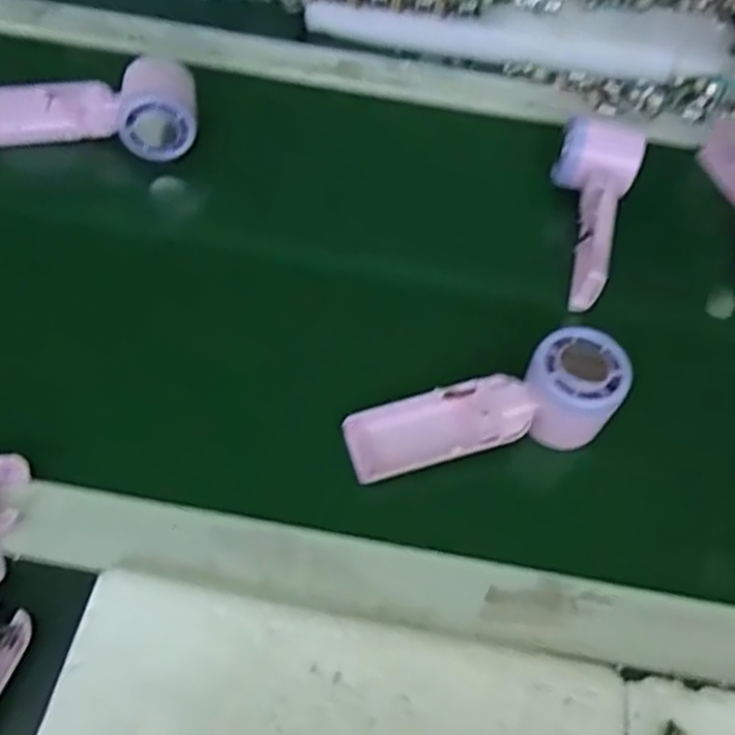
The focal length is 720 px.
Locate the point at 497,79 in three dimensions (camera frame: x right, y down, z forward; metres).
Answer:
(0.114, -0.254, 0.636)

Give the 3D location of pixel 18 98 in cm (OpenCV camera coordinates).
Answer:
(-25.6, -19.7, 52.9)

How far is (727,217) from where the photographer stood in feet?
1.959

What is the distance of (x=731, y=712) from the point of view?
358mm

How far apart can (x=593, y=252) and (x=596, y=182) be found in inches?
2.64

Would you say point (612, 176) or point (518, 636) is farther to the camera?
point (612, 176)

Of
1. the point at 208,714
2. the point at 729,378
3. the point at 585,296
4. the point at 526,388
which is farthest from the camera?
the point at 729,378

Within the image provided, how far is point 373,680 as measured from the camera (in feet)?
1.161

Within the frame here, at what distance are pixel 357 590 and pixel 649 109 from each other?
1.600 ft

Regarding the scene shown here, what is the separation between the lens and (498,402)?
0.433m

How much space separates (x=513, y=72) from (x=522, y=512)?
15.64 inches

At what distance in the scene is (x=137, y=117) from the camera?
531 millimetres

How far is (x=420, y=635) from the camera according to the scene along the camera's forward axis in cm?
37.5

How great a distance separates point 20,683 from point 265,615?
4.66 inches

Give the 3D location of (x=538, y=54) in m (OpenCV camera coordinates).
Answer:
(0.154, -0.281, 0.648)

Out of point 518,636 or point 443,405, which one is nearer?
point 518,636

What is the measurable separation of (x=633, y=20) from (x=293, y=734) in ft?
2.094

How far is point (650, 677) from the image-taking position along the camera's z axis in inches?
14.55

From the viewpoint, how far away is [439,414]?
435mm

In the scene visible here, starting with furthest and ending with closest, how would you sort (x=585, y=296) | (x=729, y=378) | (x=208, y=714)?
1. (x=729, y=378)
2. (x=585, y=296)
3. (x=208, y=714)

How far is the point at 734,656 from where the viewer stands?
0.384m

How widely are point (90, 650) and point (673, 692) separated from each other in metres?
0.290

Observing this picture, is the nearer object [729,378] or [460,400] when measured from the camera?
[460,400]
